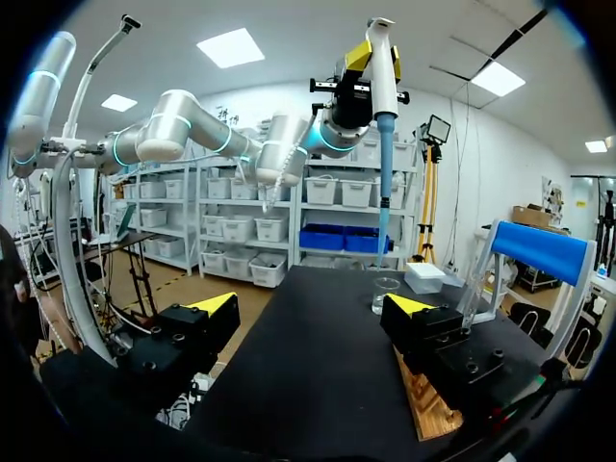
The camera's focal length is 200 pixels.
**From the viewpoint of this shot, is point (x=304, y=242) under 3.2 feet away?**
Nope.

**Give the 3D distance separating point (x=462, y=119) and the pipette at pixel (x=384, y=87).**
My estimate is 10.1 feet.

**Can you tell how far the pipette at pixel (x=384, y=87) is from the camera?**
Around 0.5 feet.

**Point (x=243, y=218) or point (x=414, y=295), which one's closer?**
It's point (x=414, y=295).

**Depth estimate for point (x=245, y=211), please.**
About 8.1 feet.

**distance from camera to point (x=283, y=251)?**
Depth: 7.6 feet.

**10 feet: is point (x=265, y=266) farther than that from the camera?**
Nope.

